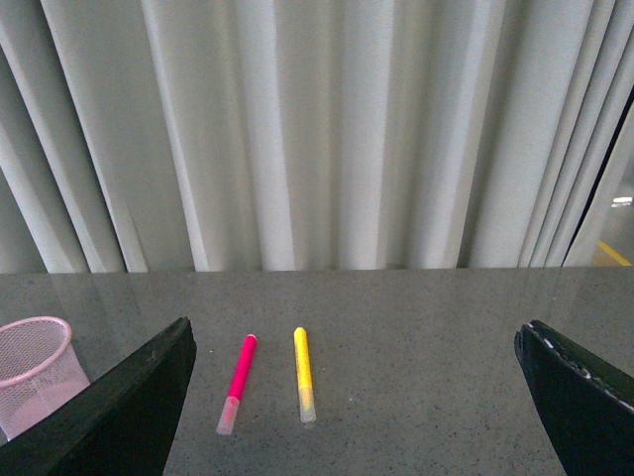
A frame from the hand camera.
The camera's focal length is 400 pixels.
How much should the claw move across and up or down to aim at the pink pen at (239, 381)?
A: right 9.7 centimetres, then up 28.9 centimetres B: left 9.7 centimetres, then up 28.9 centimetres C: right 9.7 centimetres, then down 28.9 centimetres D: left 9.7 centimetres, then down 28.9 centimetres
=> D: left 9.7 centimetres, then down 28.9 centimetres
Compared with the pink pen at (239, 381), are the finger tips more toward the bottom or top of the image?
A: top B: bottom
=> A: top
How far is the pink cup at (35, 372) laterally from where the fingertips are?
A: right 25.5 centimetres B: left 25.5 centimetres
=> B: left 25.5 centimetres
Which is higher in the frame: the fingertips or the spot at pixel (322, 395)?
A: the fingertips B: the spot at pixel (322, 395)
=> A: the fingertips
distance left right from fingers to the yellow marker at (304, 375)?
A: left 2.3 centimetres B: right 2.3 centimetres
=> A: left 2.3 centimetres
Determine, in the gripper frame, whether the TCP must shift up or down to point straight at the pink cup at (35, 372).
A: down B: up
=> A: down
